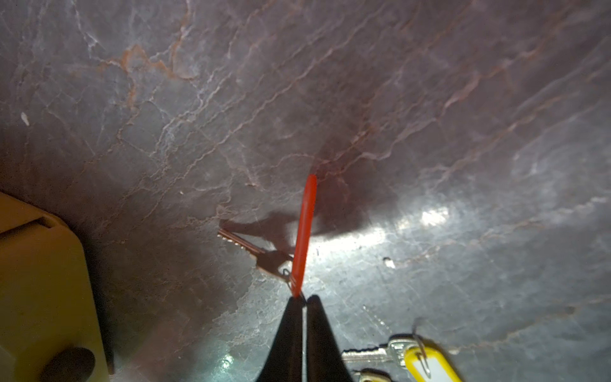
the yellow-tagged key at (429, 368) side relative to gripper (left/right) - right
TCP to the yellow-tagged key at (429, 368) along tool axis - 6 mm
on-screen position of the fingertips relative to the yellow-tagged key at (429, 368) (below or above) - above
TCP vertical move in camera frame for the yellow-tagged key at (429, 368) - down
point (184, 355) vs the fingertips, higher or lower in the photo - lower
